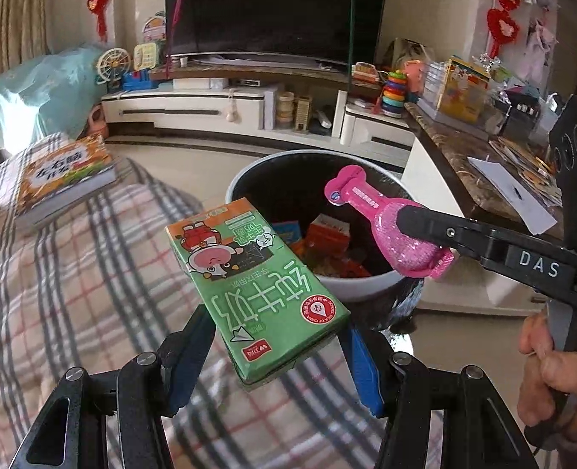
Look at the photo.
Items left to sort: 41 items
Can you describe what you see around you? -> Your black gripper is holding a colorful box with a cartoon character above a checked fabric surface. Behind it is an open round container with some items inside, and another black tool on the right holds a sparkly pink object over it. In the background there are a dark screen on a low white cabinet and a cluttered brown countertop.
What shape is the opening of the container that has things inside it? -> Round.
How far off is the plaid cloth at (x=51, y=302) from the marble-topped counter at (x=456, y=156)? (in millimetres) Roughly is fine. Spell it out. -> seven hundred seventy-two millimetres
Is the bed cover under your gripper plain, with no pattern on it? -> No, it's plaid.
Would the point at (x=261, y=285) be more than 40 millimetres from the camera in this shot? Answer yes or no. -> yes
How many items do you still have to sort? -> 41 items.
